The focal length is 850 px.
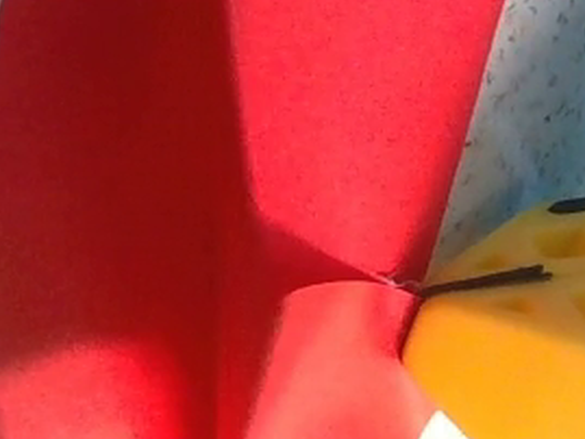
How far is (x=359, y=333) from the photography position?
0.463 feet

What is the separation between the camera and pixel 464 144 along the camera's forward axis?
0.15 m

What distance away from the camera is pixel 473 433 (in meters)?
0.14

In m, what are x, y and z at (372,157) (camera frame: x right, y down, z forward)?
(0.012, -0.010, 0.133)

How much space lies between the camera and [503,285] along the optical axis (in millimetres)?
145

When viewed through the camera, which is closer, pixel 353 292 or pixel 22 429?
pixel 22 429

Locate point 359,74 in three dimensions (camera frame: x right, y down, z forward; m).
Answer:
(0.009, -0.021, 0.124)

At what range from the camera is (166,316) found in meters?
0.11

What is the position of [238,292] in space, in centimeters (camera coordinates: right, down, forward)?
(-0.8, 1.0, 11.6)

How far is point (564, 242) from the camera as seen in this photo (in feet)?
0.53

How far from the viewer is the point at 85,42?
8.4cm

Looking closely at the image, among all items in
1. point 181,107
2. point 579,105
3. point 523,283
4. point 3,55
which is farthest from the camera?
point 579,105

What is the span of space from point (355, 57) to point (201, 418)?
0.182ft

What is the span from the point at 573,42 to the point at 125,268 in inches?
4.72

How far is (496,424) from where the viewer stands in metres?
0.14

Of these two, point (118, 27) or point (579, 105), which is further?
point (579, 105)

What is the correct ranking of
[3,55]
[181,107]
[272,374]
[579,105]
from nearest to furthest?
[3,55], [181,107], [272,374], [579,105]

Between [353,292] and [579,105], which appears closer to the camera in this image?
[353,292]

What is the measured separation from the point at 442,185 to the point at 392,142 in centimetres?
2.1

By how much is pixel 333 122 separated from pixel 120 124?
0.04 meters

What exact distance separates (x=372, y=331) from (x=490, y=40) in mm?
54

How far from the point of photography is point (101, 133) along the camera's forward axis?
0.09 metres
